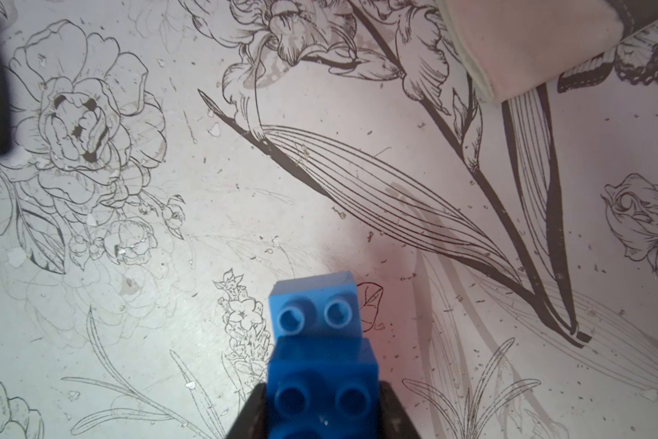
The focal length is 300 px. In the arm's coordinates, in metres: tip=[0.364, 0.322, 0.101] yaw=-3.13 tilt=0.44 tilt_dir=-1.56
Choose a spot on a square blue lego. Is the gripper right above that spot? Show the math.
Square blue lego: pixel (312, 304)
Where the gripper would land: (323, 400)
Offset right in the image ≈ -0.005 m
Offset up in the image ≈ 0.026 m
Image right, in the arm's axes = (cos(yaw), sin(yaw)) = (cos(-3.13), sin(-3.13)) = (-1.000, -0.012)
Image up, in the arm's axes = (-sin(yaw), cos(yaw)) = (0.012, -1.000)
Move = offset right · image right + offset up · image up = -0.005 · (-1.000, -0.012) + 0.026 · (0.012, -1.000) = (0.005, -0.026) m
New position = tip + move = (0.364, 0.322) + (0.005, -0.026) = (0.369, 0.296) m
Distance to move = √(0.005² + (-0.026)²) = 0.026 m
Lined up (within 0.02 m)? 0.026 ≥ 0.02, so no
